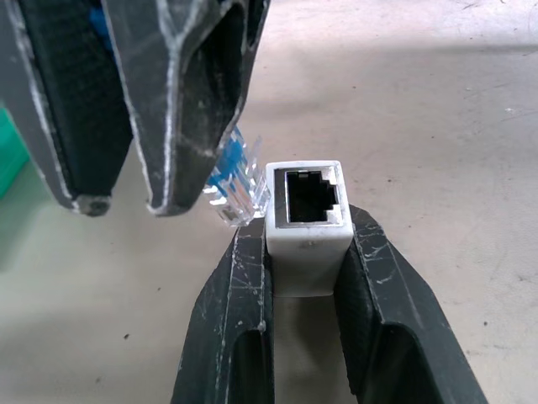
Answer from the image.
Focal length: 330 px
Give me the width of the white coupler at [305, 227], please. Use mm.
Roughly 18 mm.

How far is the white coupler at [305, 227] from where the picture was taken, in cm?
Approximately 6.8 cm.

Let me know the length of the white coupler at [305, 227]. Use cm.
About 3.4 cm.

